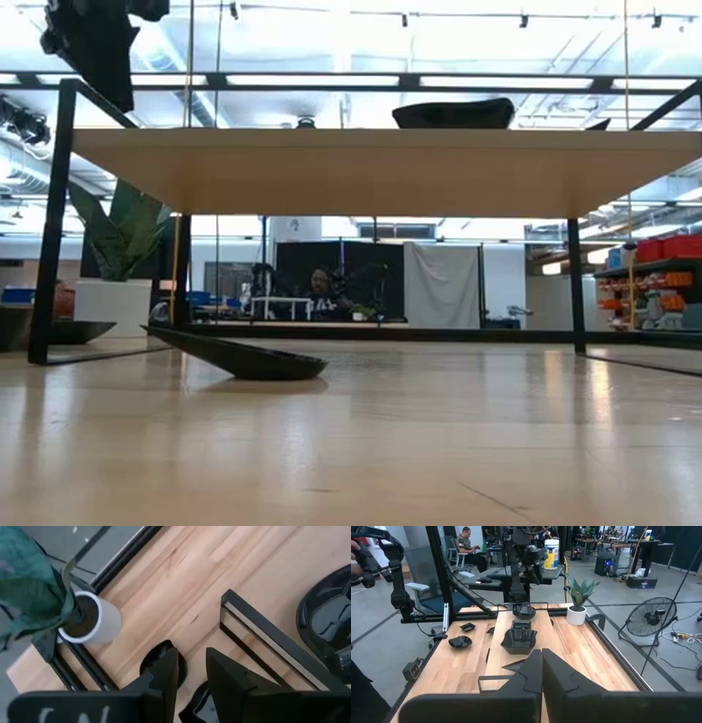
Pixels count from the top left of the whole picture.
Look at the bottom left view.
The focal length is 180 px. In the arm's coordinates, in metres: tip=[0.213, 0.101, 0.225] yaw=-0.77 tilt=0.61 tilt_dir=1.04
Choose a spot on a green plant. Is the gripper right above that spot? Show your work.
Green plant: at (88, 624)
Going straight down, the gripper lands at: (203, 665)
Gap right in the image ≈ -0.200 m
Gap up in the image ≈ 0.072 m
Image right, in the arm's axes = (cos(yaw), sin(yaw)) = (cos(-0.77), sin(-0.77)) = (0.718, -0.696)
Image up, in the arm's axes = (-sin(yaw), cos(yaw)) = (0.696, 0.718)
Move = gap right · image right + gap up · image up = -0.200 · (0.718, -0.696) + 0.072 · (0.696, 0.718) = (-0.093, 0.191) m
Goal = tip + move = (0.213, 0.101) + (-0.093, 0.191) = (0.120, 0.292) m
Distance to move = √((-0.093)² + 0.191²) = 0.212 m
Lined up (within 0.02 m)? 0.212 ≥ 0.02, so no
